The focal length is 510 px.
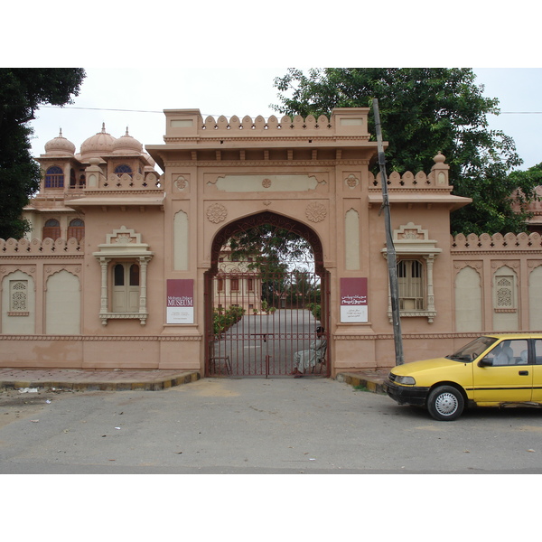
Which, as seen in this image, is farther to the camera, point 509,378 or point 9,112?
point 9,112

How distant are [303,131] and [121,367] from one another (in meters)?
6.94

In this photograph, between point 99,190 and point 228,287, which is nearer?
point 99,190

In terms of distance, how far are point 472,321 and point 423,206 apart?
2.95 metres

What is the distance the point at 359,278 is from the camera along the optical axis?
11797 mm

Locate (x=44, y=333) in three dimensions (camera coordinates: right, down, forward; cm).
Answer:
(-541, 150, 1216)

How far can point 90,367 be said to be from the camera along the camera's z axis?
1192cm

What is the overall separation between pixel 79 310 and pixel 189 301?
2701 mm

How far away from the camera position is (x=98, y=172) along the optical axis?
40.0 ft

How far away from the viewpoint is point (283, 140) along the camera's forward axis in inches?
464

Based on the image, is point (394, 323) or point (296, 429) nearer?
point (296, 429)

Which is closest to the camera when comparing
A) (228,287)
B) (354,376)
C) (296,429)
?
(296,429)

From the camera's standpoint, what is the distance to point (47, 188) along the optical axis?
127ft

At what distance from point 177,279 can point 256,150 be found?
3.51m

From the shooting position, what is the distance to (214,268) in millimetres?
12836

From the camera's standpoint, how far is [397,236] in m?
11.9

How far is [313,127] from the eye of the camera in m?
11.9

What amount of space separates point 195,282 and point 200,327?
1057mm

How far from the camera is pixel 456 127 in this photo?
1628 centimetres

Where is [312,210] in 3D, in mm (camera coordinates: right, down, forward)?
(974, -1445, 12039)

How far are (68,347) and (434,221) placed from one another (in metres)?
9.18

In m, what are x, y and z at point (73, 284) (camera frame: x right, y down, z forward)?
(-4.74, 0.31, 12.21)

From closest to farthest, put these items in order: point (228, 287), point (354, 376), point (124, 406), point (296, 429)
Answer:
point (296, 429), point (124, 406), point (354, 376), point (228, 287)
